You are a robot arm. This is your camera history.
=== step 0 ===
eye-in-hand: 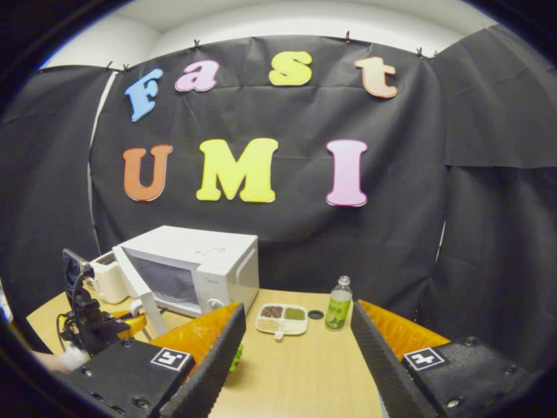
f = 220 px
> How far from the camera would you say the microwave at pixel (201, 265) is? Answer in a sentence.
The range from the camera to the microwave at pixel (201, 265) is 50.6 centimetres.
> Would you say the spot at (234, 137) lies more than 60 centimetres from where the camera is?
yes
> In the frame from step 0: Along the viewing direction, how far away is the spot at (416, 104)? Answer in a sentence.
The distance between the camera and the spot at (416, 104) comes out to 68.7 centimetres.
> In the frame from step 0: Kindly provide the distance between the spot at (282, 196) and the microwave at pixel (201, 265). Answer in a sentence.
The estimated distance from the microwave at pixel (201, 265) to the spot at (282, 196) is 48.9 centimetres.
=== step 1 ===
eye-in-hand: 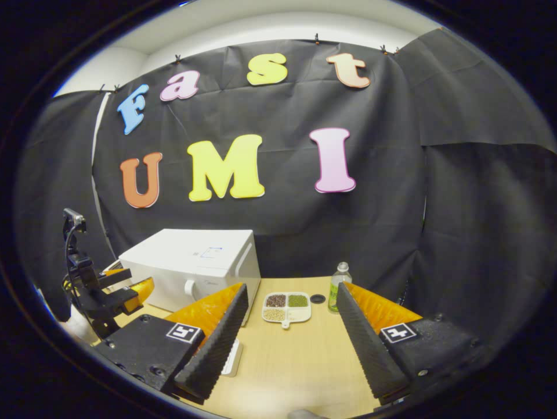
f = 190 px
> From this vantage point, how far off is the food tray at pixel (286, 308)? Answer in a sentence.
From where the picture was taken, the food tray at pixel (286, 308) is about 55.0 centimetres away.
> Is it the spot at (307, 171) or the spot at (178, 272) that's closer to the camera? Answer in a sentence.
Depth-wise, of the spot at (307, 171) and the spot at (178, 272), the nearer is the spot at (178, 272).
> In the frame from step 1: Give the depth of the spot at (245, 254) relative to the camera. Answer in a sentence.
Looking through the camera, the spot at (245, 254) is about 56.9 centimetres away.
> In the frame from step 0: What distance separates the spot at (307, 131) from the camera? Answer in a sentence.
In camera coordinates, the spot at (307, 131) has a depth of 83.8 centimetres.
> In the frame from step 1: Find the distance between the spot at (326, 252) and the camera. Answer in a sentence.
Measured from the camera, the spot at (326, 252) is 80.7 centimetres away.
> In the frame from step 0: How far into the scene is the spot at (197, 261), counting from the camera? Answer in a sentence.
The distance between the lens and the spot at (197, 261) is 52.6 centimetres.
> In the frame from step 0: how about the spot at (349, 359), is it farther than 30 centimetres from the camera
yes
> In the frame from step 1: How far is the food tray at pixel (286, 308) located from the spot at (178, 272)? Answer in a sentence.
A string stretched from the food tray at pixel (286, 308) to the spot at (178, 272) would measure 37.3 centimetres.
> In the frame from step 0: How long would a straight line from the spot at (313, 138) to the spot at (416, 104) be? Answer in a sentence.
distance from the spot at (313, 138) to the spot at (416, 104) is roughly 51.2 centimetres
